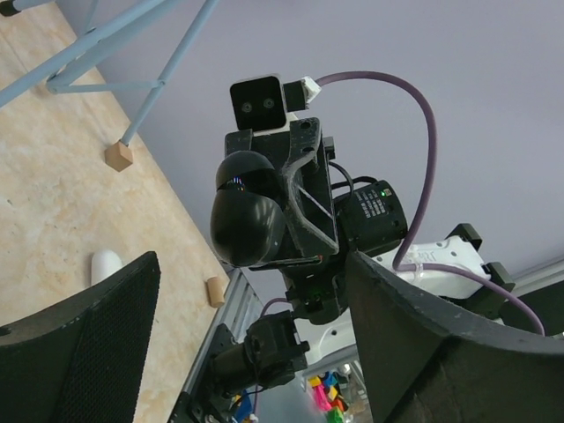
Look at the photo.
Looking through the camera, the point at x=443, y=277 is about 44.4cm away.
distance from the point at x=76, y=265 to the point at x=250, y=142 is roughly 28.0cm
Looking through the camera, the point at x=250, y=142 is about 27.7cm away.
Between the point at x=552, y=371 and the point at x=56, y=117, the distance is 60.0cm.
